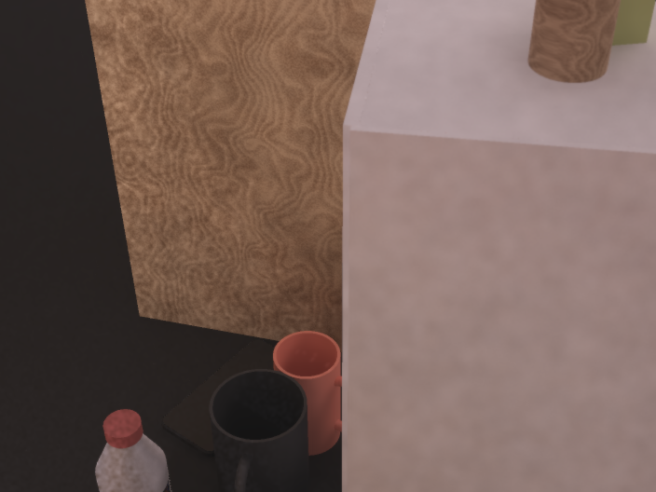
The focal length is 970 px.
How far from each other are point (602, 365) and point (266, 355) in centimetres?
59.3

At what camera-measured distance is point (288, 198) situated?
97.6 centimetres

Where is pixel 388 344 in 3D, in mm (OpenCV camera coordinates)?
(34, 55, 544)

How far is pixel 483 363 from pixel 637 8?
8.28 inches

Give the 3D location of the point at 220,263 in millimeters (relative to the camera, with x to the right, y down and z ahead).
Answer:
(-117, 19, 1055)

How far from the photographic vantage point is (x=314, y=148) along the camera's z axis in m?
0.930

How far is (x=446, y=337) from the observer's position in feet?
1.751

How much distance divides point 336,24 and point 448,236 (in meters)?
0.404

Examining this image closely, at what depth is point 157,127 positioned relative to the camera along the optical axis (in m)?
0.963

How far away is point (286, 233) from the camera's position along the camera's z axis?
3.298ft

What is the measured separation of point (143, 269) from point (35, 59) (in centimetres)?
70.7

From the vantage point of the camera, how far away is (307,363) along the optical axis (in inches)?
38.75

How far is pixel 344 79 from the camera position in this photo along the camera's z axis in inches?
34.46

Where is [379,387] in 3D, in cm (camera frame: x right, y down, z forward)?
(3.0, 8.3, 56.6)

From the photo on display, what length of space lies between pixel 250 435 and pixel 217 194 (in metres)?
0.247

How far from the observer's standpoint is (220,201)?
1002 mm

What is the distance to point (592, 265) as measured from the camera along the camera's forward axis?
48.8cm

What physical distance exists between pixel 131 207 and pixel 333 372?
0.961ft
